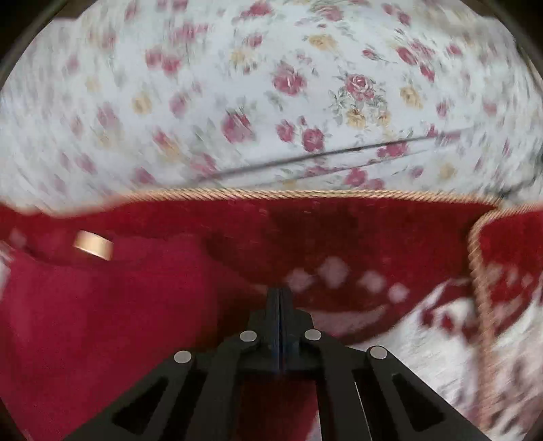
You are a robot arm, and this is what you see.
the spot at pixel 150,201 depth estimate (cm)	19.3
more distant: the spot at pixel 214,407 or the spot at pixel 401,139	spot at pixel 401,139
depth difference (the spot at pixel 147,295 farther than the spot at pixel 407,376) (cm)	7.3
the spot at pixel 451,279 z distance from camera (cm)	14.0
